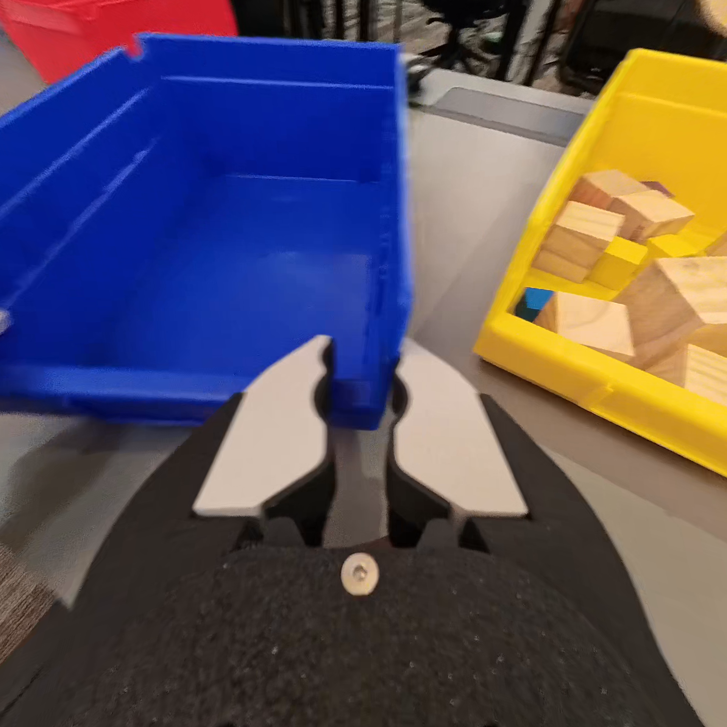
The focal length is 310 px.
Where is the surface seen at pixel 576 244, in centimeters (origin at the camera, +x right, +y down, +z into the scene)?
(15.7, -8.8, 22.5)

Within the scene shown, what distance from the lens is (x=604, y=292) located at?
23.8 cm

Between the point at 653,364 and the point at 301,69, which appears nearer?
the point at 653,364

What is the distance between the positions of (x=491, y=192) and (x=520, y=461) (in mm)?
334

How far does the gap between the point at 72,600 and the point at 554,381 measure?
251 mm

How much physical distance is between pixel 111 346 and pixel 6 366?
72mm

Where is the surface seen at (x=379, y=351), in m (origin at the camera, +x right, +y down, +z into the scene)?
(0.007, -0.005, 0.131)

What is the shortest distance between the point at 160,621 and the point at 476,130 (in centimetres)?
52.4

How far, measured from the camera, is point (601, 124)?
0.25 meters

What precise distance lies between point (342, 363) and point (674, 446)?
0.585 ft

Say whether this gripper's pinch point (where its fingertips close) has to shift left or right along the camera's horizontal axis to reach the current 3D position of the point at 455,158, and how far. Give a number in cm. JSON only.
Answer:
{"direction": "right", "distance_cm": 10.9}

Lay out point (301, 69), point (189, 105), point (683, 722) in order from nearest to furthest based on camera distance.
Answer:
point (683, 722), point (301, 69), point (189, 105)

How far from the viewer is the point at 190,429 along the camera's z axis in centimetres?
17.8

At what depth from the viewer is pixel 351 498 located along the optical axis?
0.16 meters

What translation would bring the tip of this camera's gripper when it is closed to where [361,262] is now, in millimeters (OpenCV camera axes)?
(-1, -74, 111)

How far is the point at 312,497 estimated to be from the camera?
0.07m

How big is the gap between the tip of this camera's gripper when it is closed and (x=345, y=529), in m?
0.09

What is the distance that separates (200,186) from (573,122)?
48.9cm

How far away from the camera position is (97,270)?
8.22 inches

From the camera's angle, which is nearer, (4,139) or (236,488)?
(236,488)

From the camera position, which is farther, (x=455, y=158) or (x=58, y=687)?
(x=455, y=158)

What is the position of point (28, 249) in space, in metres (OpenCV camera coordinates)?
(-0.186, -0.063, 0.169)

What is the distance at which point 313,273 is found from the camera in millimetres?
247

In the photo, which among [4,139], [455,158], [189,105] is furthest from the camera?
[455,158]

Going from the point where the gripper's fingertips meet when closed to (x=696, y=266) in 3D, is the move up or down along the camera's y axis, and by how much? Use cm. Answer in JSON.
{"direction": "up", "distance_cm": 4.7}

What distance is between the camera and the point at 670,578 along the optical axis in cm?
14.4

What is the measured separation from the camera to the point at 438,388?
9.6 cm
